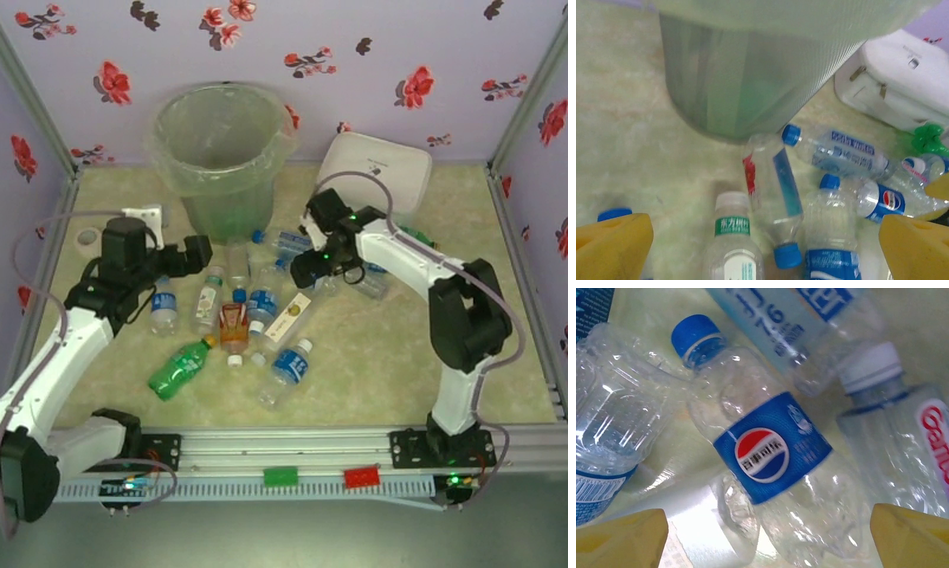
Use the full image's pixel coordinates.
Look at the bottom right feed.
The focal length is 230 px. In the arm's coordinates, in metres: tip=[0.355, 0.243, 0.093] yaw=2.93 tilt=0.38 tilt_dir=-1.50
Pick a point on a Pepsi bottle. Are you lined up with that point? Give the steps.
Pepsi bottle: pixel (769, 457)
Going straight down, the gripper lands at: (772, 499)
Gap right in the image ~ -0.001 m
Gap up in the image ~ 0.020 m
Image right, in the arm's axes = (cos(yaw), sin(yaw)) = (cos(2.93), sin(2.93)) = (-0.978, 0.210)
Image up, in the arm's axes = (-sin(yaw), cos(yaw)) = (-0.210, -0.978)
Move = gap right * image right + gap up * image up = -0.001 * (-0.978, 0.210) + 0.020 * (-0.210, -0.978) = (-0.003, -0.020) m
Goal = tip + move = (0.355, 0.243) + (-0.003, -0.020) = (0.352, 0.223) m
Distance to move = sqrt((-0.003)**2 + (-0.020)**2) = 0.02022 m
Lined up (within 0.02 m)? 0.02022 >= 0.02, so no
